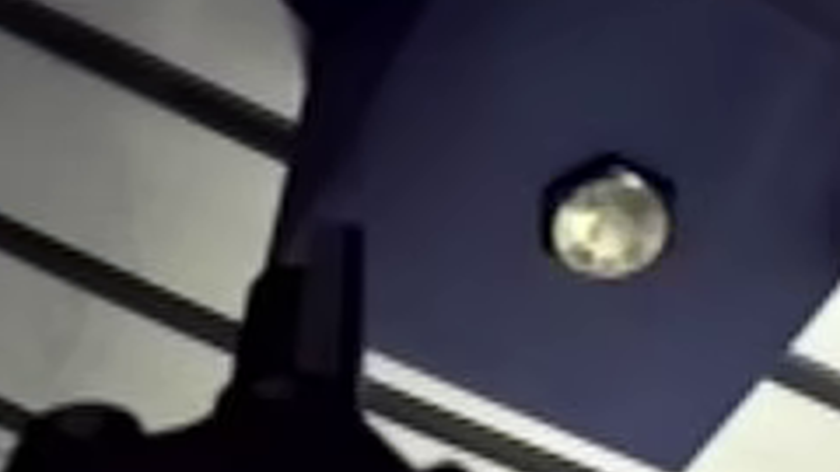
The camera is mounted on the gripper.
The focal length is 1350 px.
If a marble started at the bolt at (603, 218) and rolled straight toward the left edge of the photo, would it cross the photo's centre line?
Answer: Yes
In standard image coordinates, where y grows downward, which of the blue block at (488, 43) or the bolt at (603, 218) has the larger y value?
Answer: The bolt
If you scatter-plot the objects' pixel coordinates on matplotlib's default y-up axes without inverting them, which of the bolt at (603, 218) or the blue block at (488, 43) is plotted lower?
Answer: The blue block
